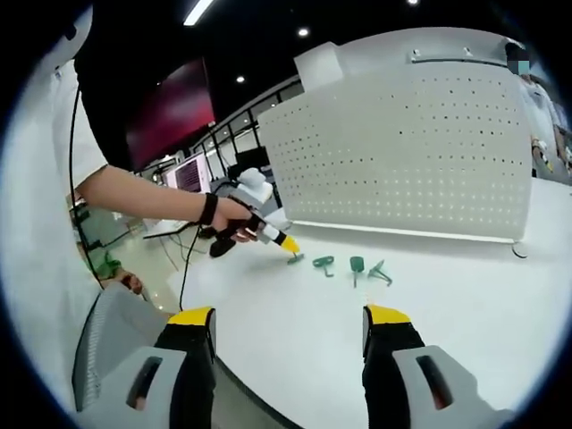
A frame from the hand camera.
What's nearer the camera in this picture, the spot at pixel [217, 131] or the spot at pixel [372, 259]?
the spot at pixel [372, 259]
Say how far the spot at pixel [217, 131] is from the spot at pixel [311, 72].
approx. 3996 mm
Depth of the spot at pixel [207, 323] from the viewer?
approx. 82 mm
